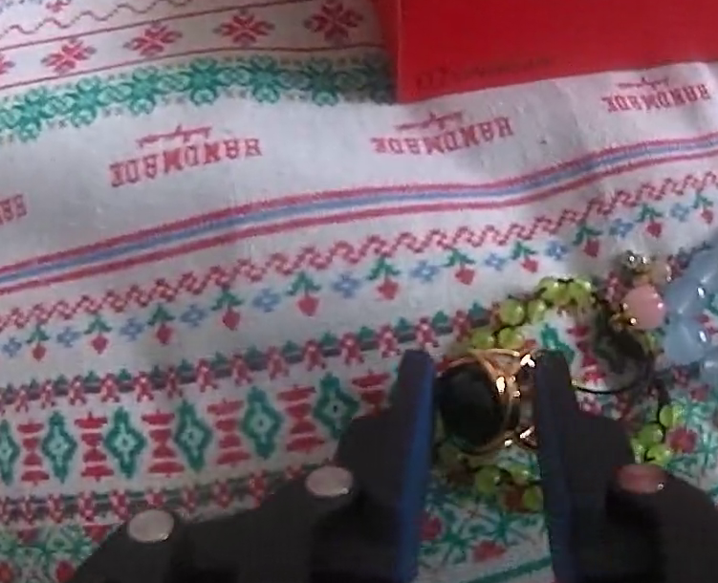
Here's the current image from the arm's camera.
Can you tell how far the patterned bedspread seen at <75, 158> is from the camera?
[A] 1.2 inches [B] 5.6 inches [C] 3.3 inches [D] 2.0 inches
[B] 5.6 inches
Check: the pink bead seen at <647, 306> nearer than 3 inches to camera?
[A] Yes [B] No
[B] No
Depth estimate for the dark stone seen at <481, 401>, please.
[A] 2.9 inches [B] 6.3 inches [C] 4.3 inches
[C] 4.3 inches
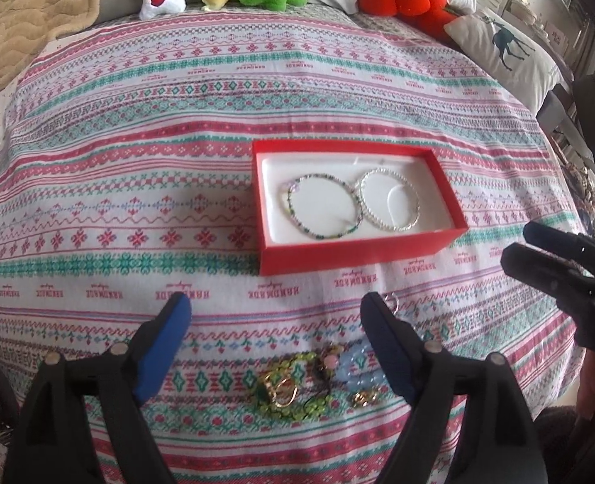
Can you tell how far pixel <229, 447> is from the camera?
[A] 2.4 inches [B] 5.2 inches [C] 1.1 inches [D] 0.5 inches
[B] 5.2 inches
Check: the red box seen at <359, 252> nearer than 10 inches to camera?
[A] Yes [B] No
[A] Yes
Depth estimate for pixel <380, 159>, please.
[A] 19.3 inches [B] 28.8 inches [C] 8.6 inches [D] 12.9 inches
[C] 8.6 inches
